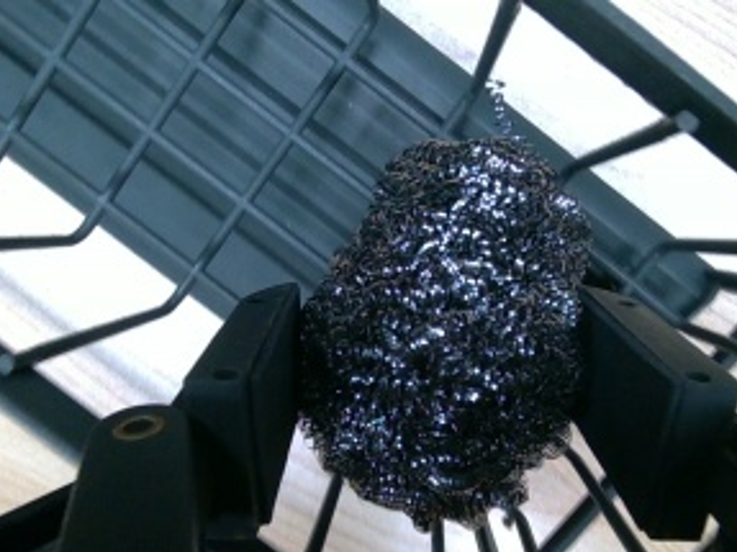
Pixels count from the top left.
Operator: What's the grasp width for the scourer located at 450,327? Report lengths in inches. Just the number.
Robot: 1.6
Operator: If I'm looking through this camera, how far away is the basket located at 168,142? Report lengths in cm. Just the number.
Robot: 14.7
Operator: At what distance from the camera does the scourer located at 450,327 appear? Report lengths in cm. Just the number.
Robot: 7.2
